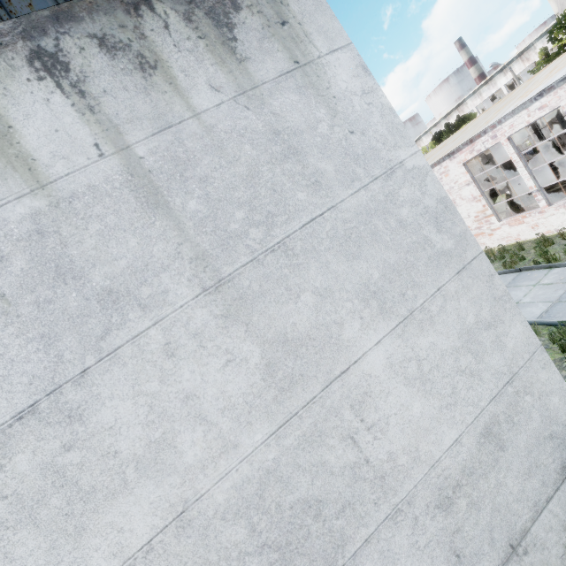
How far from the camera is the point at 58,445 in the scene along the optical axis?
2.09 metres

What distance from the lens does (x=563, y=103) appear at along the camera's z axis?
9031 mm

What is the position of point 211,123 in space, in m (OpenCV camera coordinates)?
(-0.66, -1.48, 2.62)

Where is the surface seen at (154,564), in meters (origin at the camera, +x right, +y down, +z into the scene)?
(-0.99, 2.16, 2.17)

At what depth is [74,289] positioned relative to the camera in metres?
2.22

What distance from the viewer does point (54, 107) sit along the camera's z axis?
91.0 inches

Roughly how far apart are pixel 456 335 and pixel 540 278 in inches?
354

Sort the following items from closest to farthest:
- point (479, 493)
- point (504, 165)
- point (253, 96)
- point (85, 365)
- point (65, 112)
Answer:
point (85, 365) < point (65, 112) < point (253, 96) < point (479, 493) < point (504, 165)

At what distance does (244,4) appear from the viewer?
111 inches

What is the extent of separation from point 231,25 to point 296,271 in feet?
8.19

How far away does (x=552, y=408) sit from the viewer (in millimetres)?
3289

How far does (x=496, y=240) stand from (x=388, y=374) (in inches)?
562

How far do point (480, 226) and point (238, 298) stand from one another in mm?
15209

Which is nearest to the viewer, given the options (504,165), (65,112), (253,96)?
(65,112)

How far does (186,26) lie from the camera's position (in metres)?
2.66

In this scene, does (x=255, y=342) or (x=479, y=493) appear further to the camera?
(x=479, y=493)

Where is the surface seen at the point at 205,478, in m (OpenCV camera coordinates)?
(-0.63, 1.60, 2.32)

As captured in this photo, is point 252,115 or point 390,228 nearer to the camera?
point 252,115

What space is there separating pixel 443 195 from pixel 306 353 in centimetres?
237

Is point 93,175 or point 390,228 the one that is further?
point 390,228

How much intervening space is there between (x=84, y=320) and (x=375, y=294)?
2.58m

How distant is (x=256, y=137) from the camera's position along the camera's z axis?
2.72m

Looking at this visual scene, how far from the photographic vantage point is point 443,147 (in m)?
16.0
